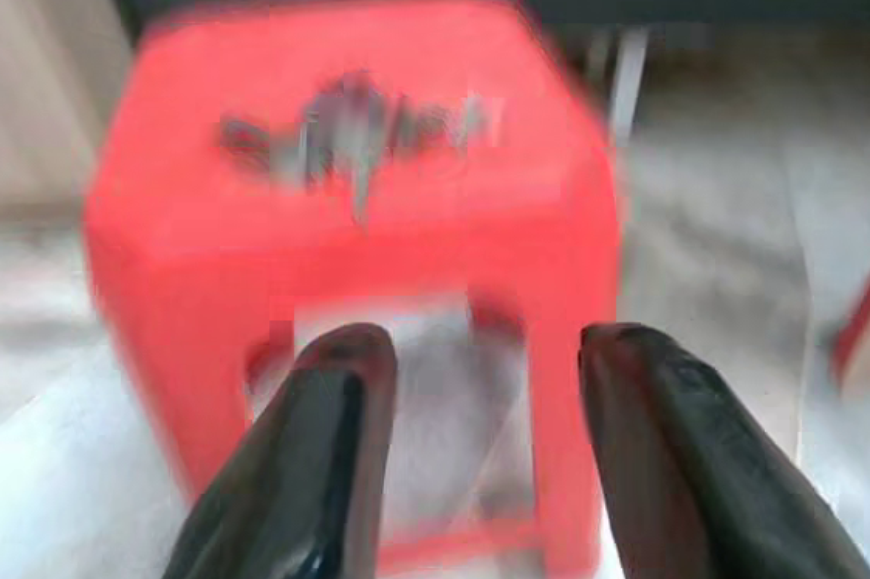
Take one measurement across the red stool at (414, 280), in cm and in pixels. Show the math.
Physical span ~ 26.1 cm
Edge pixels: (91, 258), (614, 294)
Span in pixels = sqrt((614 - 91)**2 + (294 - 258)**2) = 524 px
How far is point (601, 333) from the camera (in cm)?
9.3
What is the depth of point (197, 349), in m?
0.310
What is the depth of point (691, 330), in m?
0.822
